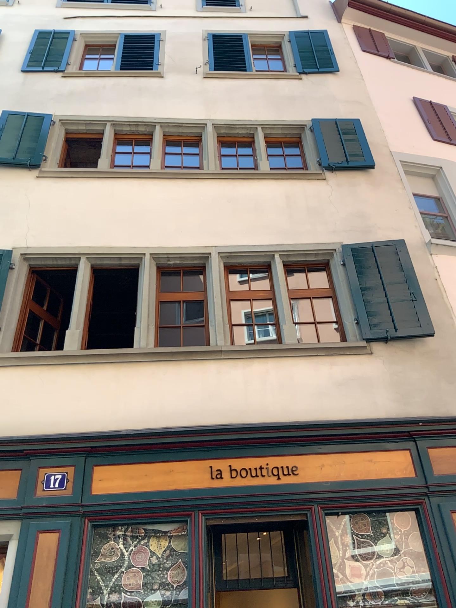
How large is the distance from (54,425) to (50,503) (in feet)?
2.29

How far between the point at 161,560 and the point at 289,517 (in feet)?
3.78

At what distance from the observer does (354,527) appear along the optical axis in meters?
4.42

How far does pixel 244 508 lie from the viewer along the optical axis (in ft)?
14.6

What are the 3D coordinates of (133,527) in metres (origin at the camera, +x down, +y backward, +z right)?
(1.96, -4.43, -0.84)

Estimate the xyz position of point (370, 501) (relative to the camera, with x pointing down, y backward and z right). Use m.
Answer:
(1.75, -4.49, 1.25)

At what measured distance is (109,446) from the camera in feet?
15.2

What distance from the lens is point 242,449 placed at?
4.70m

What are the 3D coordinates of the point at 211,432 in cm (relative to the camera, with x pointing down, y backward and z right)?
(120, -471, -16)

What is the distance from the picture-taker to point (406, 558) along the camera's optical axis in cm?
431

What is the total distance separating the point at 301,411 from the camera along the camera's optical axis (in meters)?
4.91

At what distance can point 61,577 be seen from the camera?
4102 millimetres

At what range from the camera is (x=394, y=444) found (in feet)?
15.4

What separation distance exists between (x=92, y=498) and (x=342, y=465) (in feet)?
7.36

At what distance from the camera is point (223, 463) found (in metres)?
4.63
